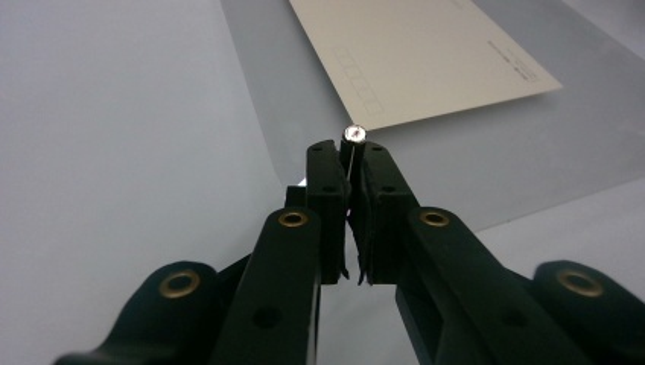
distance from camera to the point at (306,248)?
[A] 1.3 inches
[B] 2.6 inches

B

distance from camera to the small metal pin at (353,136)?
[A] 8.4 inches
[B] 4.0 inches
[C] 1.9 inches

B

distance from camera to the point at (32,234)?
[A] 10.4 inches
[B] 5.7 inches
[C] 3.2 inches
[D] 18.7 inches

B

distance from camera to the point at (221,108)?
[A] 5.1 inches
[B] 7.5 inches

B

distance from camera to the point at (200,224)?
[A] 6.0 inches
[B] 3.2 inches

A

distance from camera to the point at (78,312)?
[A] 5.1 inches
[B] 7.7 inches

A

